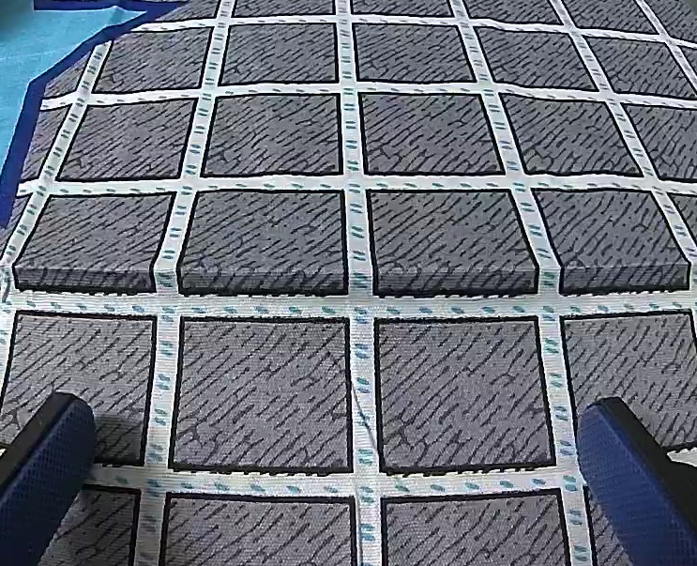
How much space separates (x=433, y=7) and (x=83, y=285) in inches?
5.93

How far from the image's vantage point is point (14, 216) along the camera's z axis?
137mm

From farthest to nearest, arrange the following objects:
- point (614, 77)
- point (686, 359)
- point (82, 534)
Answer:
1. point (614, 77)
2. point (686, 359)
3. point (82, 534)

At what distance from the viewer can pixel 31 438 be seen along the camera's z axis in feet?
0.277

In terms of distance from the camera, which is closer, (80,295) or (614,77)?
(80,295)

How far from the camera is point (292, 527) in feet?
0.334

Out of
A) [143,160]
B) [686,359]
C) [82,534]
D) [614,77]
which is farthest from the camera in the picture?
[614,77]

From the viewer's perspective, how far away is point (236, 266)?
0.131 meters

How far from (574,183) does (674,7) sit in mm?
133

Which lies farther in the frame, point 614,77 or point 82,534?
point 614,77

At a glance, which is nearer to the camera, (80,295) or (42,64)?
(80,295)

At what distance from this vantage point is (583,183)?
14.6cm

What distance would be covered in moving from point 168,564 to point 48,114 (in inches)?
5.40

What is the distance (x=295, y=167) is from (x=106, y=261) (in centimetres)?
5.3

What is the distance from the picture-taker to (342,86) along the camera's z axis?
6.46 inches

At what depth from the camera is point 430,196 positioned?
14.2 centimetres

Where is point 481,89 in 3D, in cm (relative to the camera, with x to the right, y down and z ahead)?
(4.1, -5.8, 16.4)

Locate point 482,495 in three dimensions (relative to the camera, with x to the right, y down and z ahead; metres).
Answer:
(0.026, 0.042, 0.106)

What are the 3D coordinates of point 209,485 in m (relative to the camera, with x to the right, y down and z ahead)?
(-0.026, 0.040, 0.105)

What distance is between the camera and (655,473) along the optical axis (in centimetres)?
8.0

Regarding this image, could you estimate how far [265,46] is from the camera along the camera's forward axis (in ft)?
0.570

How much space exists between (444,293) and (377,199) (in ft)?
0.098

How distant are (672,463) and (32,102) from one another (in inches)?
7.76
